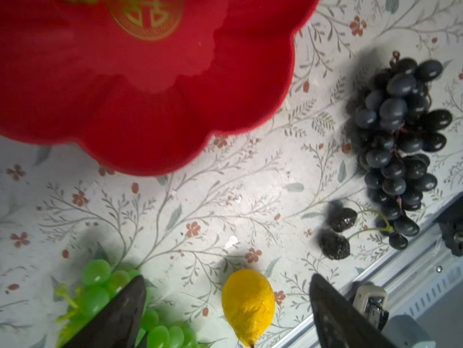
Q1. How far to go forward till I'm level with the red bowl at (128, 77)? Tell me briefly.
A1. 12.0 cm ahead.

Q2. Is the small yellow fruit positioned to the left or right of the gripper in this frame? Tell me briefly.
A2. The small yellow fruit? right.

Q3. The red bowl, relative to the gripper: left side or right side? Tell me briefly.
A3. Left, I think.

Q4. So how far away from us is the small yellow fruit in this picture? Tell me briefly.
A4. I'd estimate 17.9 cm.

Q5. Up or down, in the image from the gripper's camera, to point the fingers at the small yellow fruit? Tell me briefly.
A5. Down, toward the small yellow fruit.

